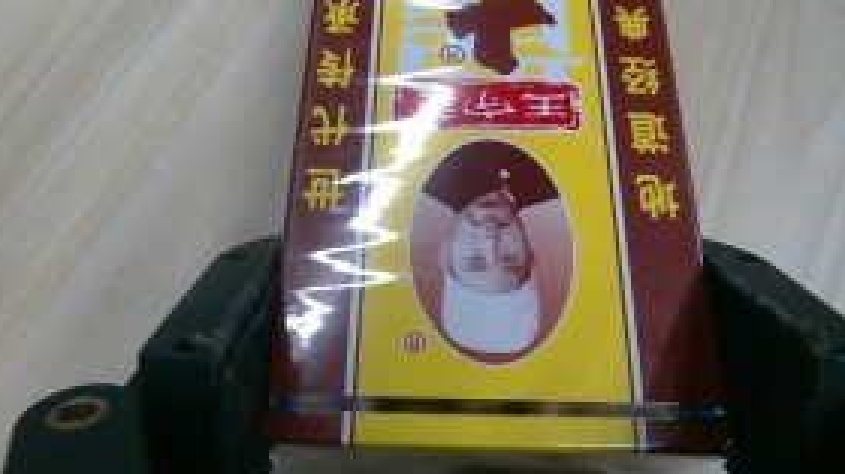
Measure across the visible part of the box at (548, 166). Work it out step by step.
Real size ≈ 5.3 cm
Edges: (294, 166), (686, 166)
Size in the image = 686 − 294 = 392 px
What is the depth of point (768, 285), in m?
0.078
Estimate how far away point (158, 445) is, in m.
0.067
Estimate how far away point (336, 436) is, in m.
0.075
